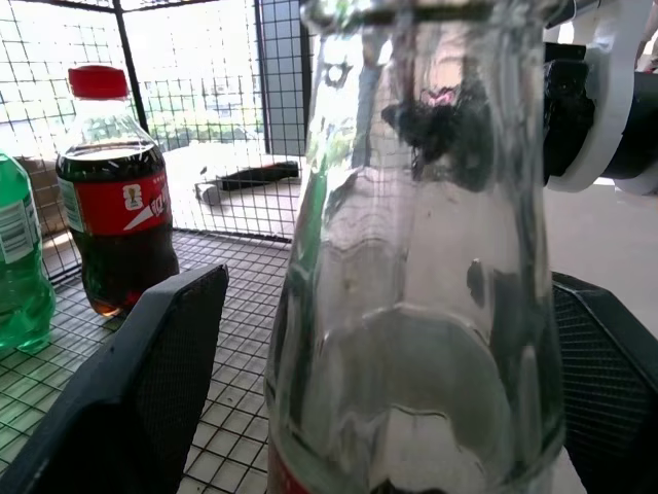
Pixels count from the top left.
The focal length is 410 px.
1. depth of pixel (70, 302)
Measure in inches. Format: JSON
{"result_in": 11.6}
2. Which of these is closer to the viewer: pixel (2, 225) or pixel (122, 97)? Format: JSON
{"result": "pixel (2, 225)"}
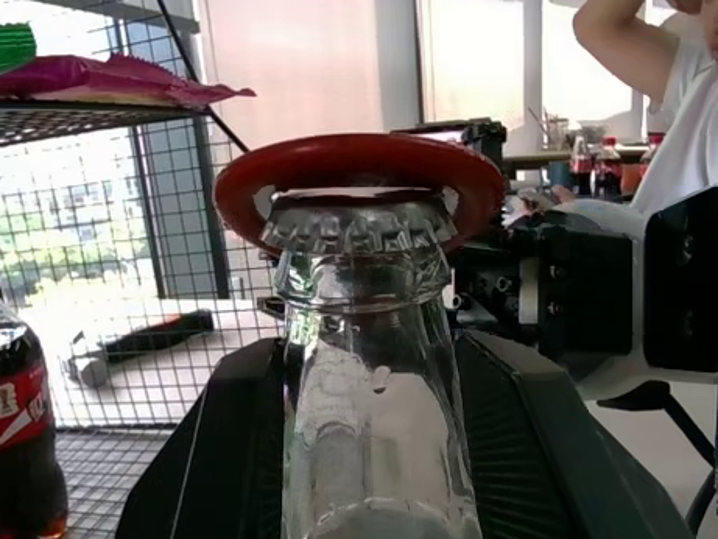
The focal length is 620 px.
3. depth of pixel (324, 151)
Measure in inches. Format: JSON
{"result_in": 3.4}
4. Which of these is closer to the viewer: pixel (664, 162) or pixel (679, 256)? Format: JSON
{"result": "pixel (679, 256)"}
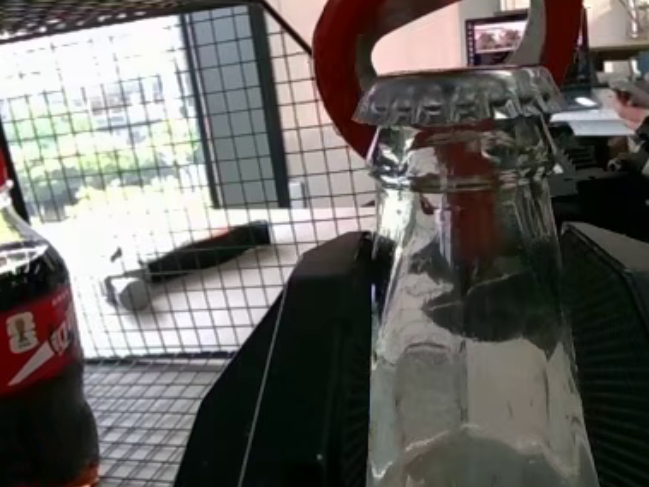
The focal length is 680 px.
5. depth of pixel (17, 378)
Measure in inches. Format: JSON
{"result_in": 10.9}
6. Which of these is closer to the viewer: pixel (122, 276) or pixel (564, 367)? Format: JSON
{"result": "pixel (564, 367)"}
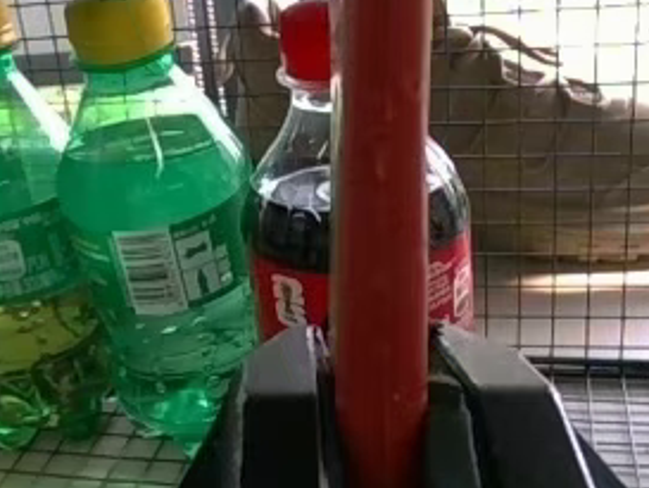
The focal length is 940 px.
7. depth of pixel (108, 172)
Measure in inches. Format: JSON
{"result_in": 11.0}
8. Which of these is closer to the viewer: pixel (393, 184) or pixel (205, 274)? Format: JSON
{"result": "pixel (393, 184)"}
